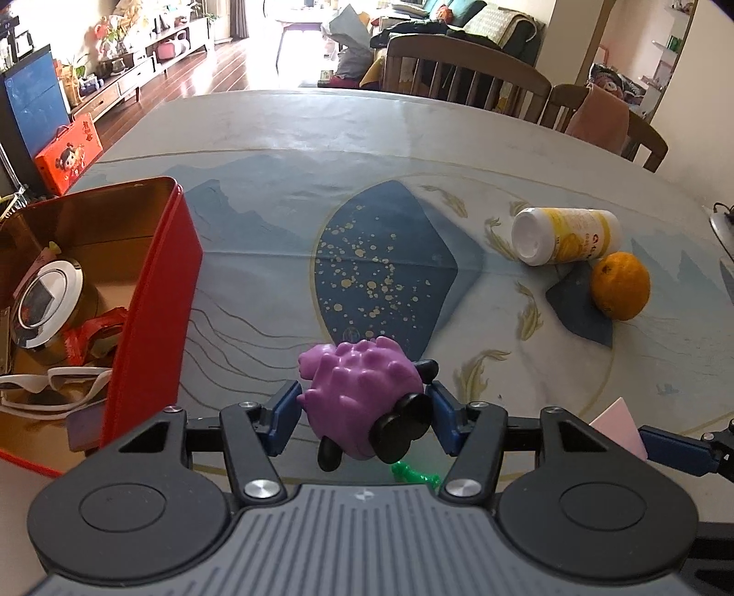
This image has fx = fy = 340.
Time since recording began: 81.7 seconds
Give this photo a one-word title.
Tabletop

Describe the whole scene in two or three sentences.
A black and grey gripper is at a table with a patterned cover, with a bumpy purple object between its fingers. A red-sided box of odds and ends, a bottle lying on its side and a round orange fruit are also on the table. Wooden chairs and a bright living area are in the background.

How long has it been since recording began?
81.7 seconds

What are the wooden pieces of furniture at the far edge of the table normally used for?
Sitting on

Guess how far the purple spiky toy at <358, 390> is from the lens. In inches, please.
4.7 inches

